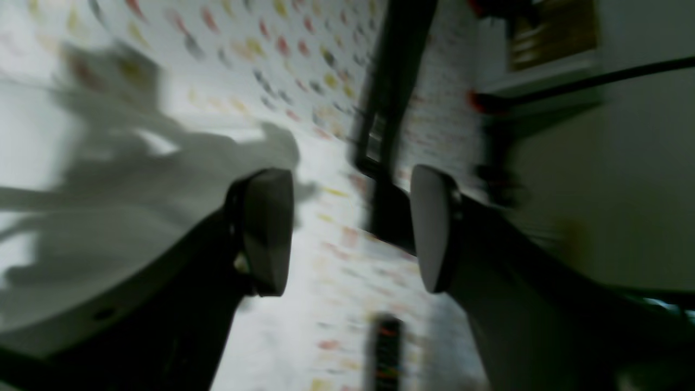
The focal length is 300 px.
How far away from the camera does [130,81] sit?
182mm

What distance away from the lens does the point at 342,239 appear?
306mm

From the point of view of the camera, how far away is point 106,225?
0.177 metres

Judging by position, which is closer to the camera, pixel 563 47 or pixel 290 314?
pixel 290 314

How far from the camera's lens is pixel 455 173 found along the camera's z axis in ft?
1.563

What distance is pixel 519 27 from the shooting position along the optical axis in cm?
52.6

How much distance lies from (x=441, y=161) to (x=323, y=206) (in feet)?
0.773

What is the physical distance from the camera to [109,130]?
0.176 metres

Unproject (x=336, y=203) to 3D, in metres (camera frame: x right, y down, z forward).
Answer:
(-0.012, 0.008, 0.301)

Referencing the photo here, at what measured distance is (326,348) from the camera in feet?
0.934

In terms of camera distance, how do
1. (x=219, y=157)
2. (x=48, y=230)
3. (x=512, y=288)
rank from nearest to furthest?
(x=512, y=288) < (x=48, y=230) < (x=219, y=157)

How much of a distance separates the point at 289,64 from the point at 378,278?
0.242 meters

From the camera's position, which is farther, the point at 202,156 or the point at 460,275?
the point at 202,156

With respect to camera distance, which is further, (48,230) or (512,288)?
(48,230)

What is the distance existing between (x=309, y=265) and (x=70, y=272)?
164 millimetres

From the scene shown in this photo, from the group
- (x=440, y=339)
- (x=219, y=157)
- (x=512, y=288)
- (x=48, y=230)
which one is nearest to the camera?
(x=512, y=288)

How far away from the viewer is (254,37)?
0.780ft

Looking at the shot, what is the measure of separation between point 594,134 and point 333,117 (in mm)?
500

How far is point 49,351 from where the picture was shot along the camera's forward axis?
42 millimetres

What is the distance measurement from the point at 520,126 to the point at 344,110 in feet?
1.440

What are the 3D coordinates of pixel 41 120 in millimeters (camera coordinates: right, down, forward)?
(-164, -40, 156)

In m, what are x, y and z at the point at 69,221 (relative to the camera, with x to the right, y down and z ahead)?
(-0.157, 0.015, 0.166)

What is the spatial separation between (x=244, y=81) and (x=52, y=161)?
0.422ft
